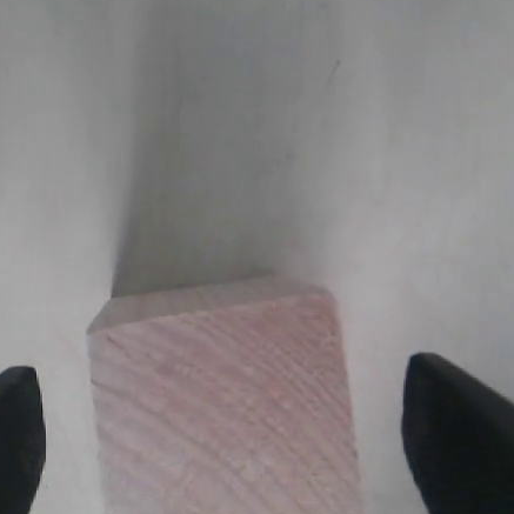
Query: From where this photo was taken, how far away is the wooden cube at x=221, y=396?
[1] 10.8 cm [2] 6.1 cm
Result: 1
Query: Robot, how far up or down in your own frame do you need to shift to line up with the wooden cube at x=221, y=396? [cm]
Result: 0.9 cm up.
